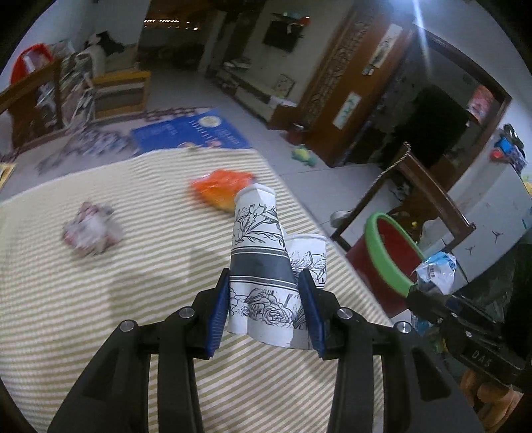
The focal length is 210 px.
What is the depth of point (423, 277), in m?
0.122
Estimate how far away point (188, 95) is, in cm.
238.1
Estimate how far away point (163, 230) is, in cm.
26.9
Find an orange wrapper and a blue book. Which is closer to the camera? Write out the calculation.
Orange wrapper: at (216, 188), depth ≈ 30.4 cm
Blue book: at (207, 130), depth ≈ 46.4 cm
Depths: 30.4 < 46.4
Closer: orange wrapper
